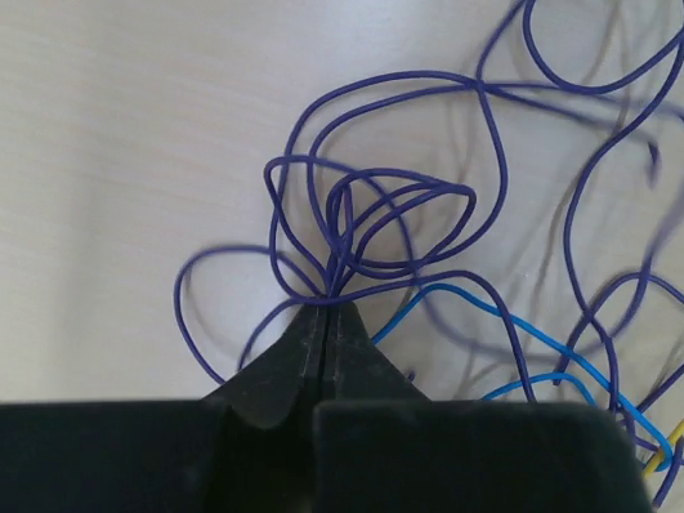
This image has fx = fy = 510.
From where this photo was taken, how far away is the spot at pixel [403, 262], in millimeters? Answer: approximately 148 millimetres
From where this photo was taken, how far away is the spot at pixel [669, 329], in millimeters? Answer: approximately 148 millimetres
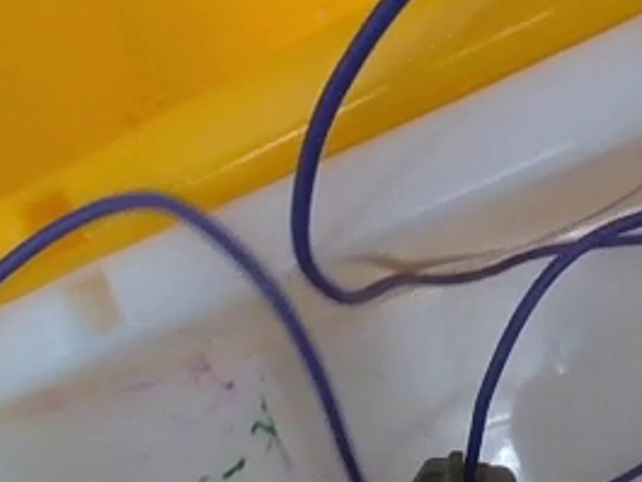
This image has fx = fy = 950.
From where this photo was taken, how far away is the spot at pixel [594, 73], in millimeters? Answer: approximately 102 millimetres
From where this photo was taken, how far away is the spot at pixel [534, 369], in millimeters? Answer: approximately 165 millimetres
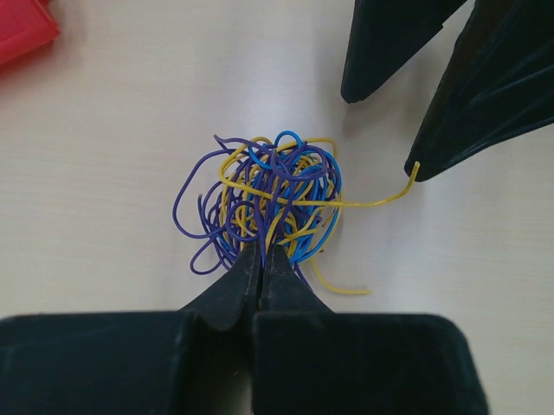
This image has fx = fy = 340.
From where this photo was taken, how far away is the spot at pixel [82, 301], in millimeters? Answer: approximately 222 millimetres
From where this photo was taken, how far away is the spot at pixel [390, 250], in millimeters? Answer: approximately 212 millimetres
